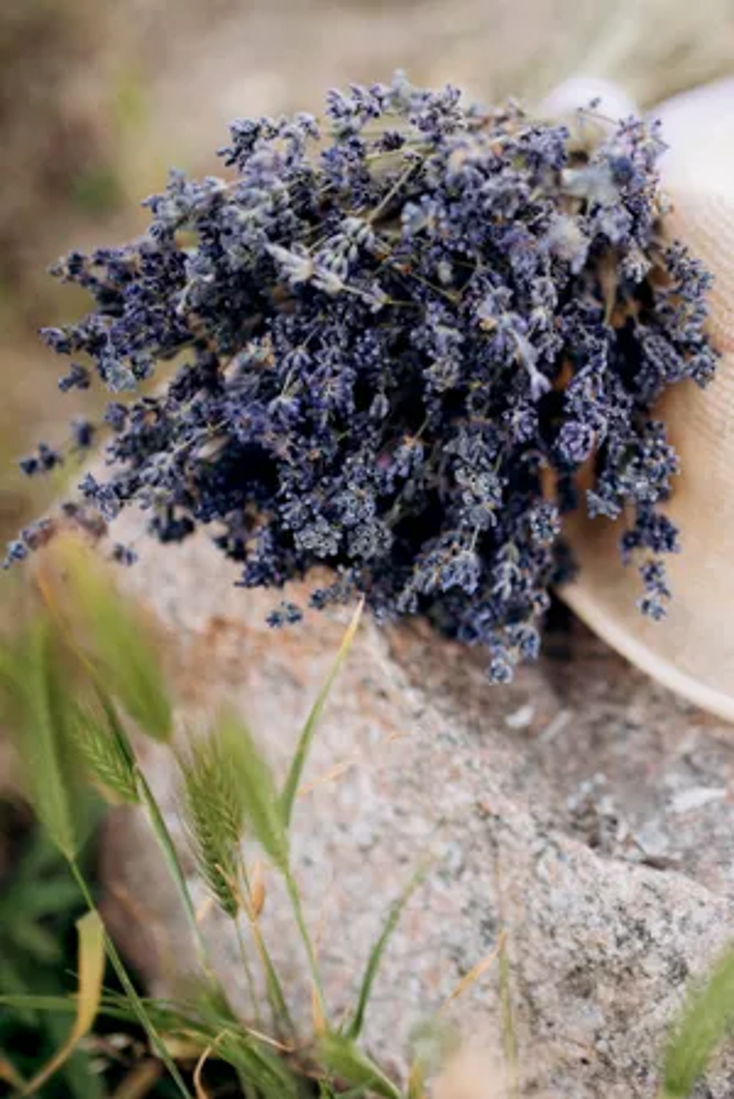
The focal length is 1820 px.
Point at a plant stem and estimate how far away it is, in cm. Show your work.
Pixel: (174, 867)
Edges: (135, 764), (216, 985)
Size in pixels = sqrt((216 - 135)**2 + (985 - 764)**2) = 235 px
True size ~ 7.0 cm
Distance from the camera = focal length * true size / size in pixels = 1820 * 7.0 / 235 = 54.2 cm
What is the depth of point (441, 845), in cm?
64.4
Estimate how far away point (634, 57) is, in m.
0.670
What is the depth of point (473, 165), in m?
0.535
